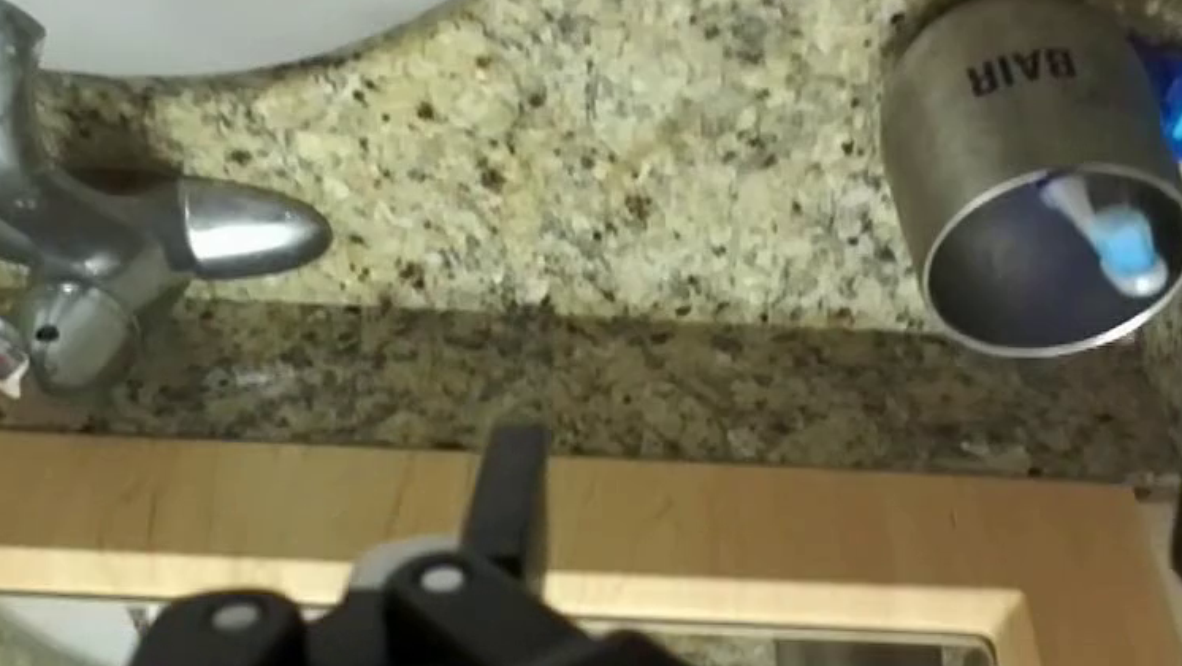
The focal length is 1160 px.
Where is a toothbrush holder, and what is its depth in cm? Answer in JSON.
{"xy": [1011, 137], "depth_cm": 33.0}
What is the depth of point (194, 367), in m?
0.50
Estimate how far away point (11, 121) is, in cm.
36.9
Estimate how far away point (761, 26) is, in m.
0.41
